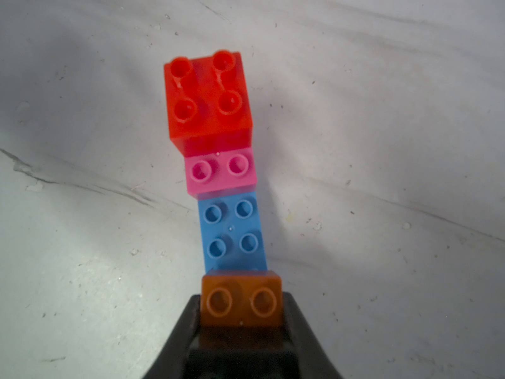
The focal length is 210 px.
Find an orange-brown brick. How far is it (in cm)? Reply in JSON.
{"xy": [241, 296], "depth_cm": 8.1}
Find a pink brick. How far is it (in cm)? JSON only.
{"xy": [220, 174], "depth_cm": 9.2}
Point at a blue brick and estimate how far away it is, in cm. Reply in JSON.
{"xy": [230, 224], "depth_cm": 10.6}
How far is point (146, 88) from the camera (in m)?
0.15
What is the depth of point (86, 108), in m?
0.14
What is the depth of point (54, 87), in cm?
14.8
